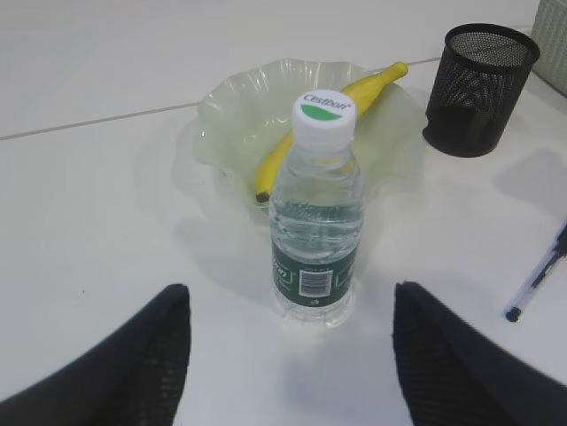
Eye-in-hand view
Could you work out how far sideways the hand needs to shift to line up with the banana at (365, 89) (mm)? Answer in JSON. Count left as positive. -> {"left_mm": -76}
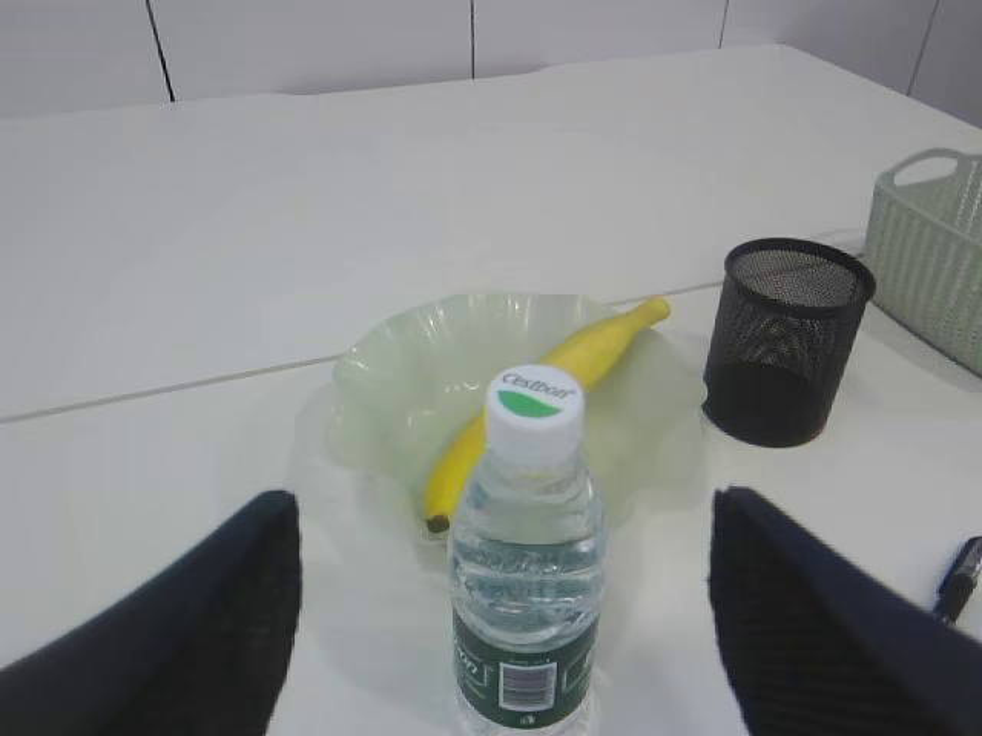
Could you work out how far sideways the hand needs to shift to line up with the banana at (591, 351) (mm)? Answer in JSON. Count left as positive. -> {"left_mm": -56}
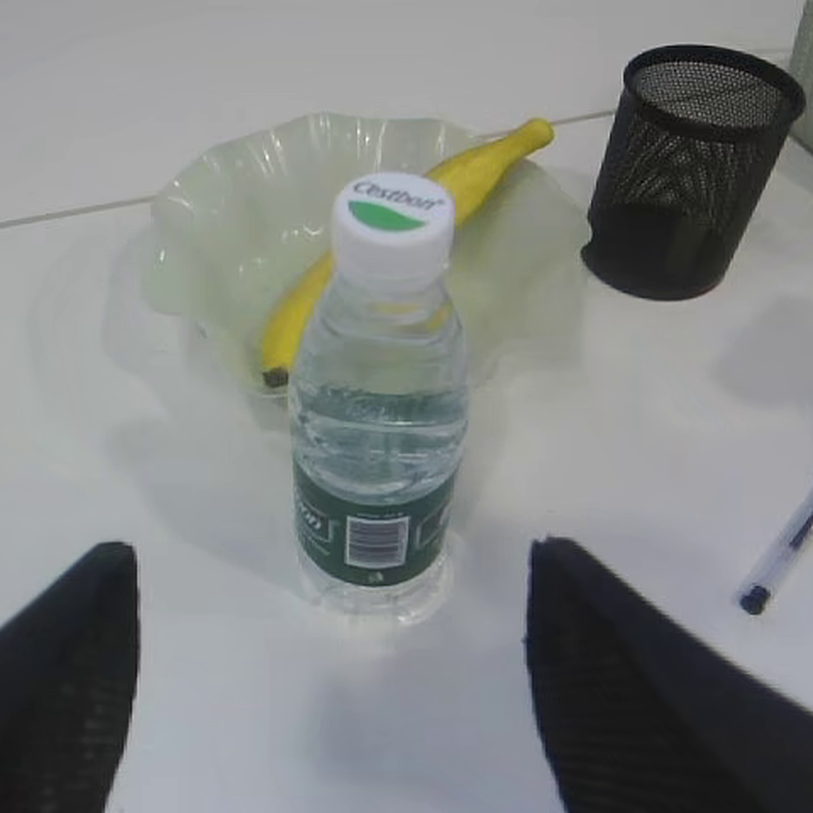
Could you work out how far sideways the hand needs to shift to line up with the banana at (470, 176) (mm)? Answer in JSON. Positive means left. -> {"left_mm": -74}
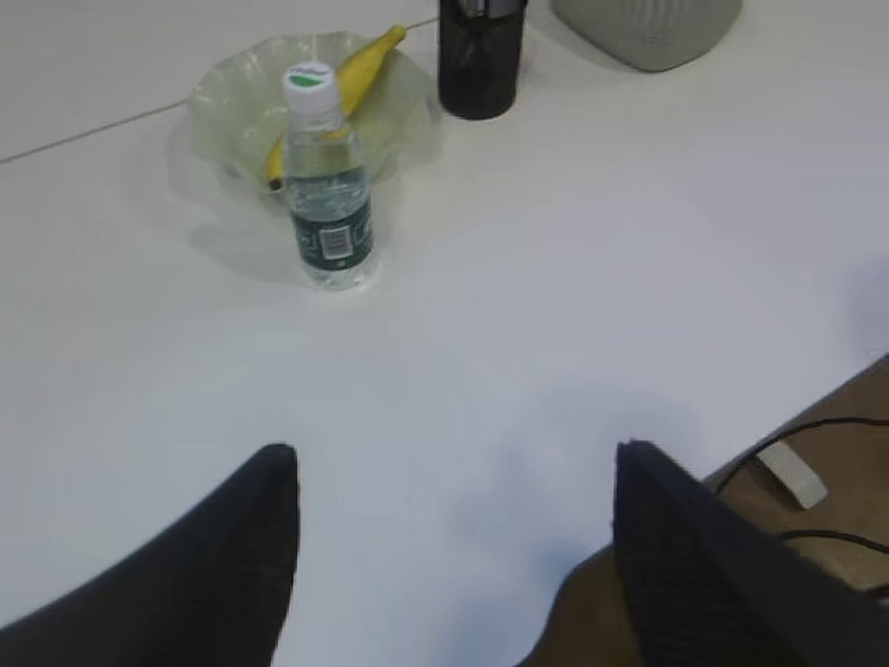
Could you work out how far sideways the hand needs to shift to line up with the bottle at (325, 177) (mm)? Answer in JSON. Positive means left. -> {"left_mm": 85}
